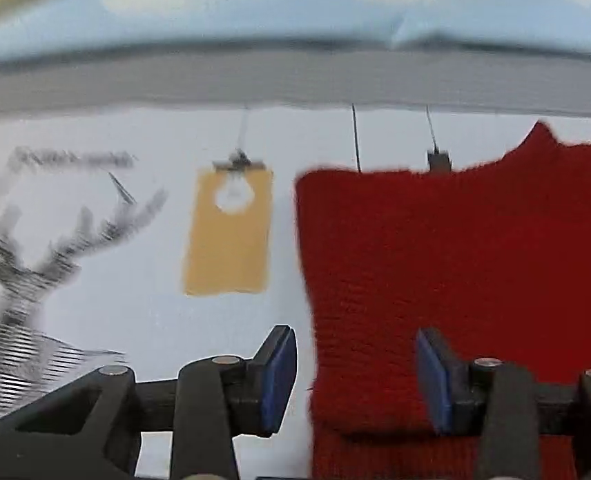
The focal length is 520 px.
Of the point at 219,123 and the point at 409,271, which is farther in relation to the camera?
the point at 219,123

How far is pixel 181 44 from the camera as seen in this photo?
0.524 meters

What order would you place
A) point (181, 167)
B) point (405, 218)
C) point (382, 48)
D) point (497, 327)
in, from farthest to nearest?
point (382, 48) → point (181, 167) → point (405, 218) → point (497, 327)

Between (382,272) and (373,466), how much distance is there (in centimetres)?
12.8

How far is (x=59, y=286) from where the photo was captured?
1.149 ft

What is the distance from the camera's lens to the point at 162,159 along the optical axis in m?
0.422

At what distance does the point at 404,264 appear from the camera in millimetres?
338

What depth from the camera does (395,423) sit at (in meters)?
0.272

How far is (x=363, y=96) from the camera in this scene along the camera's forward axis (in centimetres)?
47.0

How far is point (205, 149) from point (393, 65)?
215mm

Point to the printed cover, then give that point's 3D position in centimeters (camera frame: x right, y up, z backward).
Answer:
[63, 236], at (-18.3, 0.1, -37.7)

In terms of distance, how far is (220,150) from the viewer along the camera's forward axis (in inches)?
16.82

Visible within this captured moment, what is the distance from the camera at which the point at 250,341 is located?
325 mm

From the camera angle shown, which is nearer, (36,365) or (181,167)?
(36,365)

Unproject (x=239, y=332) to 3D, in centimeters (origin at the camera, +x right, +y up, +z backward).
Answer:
(-3.7, -6.0, -32.9)

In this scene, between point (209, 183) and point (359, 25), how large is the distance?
25.7 cm

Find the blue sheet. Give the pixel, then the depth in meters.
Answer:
[374,8], 0.539 meters

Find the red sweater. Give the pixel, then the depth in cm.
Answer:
[547, 277], 32.4 cm

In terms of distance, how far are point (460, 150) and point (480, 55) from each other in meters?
0.162

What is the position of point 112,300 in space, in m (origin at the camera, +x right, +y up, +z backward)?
(-0.129, -0.043, -0.344)
